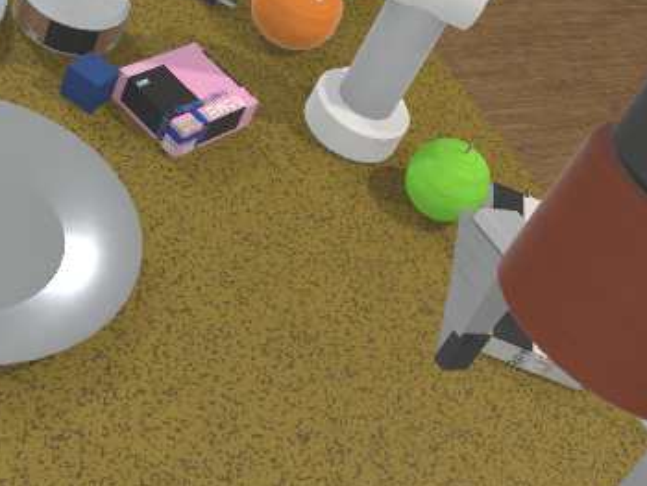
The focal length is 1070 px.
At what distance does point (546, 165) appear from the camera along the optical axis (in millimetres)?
2538

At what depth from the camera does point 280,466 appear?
0.642 m

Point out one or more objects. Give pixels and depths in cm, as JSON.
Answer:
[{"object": "can", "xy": [71, 6], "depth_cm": 78.8}]

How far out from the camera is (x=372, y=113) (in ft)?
2.767

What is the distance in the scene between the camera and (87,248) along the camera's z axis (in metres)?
0.678
